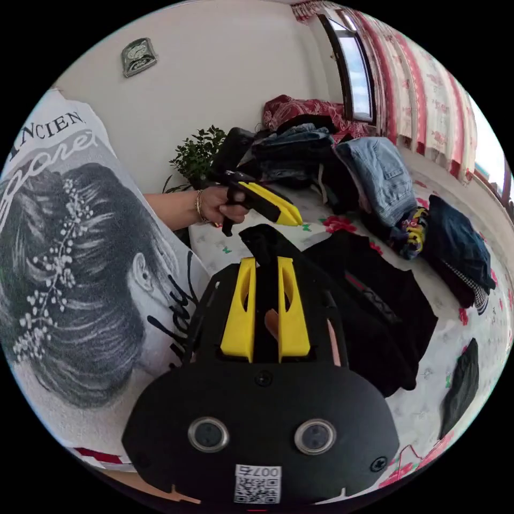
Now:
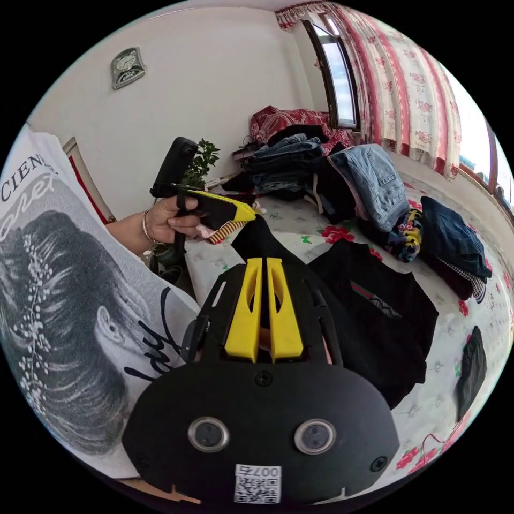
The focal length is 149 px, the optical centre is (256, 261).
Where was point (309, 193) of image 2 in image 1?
[315, 182]
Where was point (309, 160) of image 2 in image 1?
[315, 149]
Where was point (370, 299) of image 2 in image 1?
[363, 291]
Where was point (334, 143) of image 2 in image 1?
[343, 134]
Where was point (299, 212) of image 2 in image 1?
[303, 200]
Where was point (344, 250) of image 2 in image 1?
[343, 241]
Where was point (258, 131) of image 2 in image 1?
[271, 119]
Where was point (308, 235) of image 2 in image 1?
[309, 223]
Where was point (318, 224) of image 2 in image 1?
[321, 213]
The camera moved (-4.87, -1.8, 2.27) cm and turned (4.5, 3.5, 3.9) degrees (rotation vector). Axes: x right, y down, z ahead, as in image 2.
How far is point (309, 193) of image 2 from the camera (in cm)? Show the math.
In image 1: (315, 182)
Lens distortion: too large to triangulate
Depth by eye ≈ 84.6 cm
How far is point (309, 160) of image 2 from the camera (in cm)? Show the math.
In image 1: (315, 149)
Lens distortion: too large to triangulate
Depth by eye ≈ 69.2 cm
